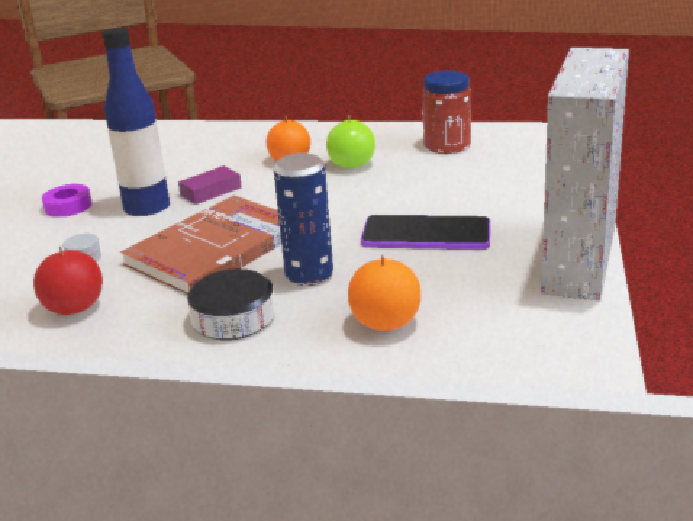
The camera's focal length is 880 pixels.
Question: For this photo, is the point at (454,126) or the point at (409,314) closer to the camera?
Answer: point at (409,314)

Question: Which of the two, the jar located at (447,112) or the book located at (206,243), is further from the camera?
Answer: jar

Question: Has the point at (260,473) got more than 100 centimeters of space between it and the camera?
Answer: no

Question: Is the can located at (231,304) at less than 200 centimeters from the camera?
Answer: yes

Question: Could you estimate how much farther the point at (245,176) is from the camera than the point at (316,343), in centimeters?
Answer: 36

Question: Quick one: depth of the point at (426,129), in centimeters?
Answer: 121

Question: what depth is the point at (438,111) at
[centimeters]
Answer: 118

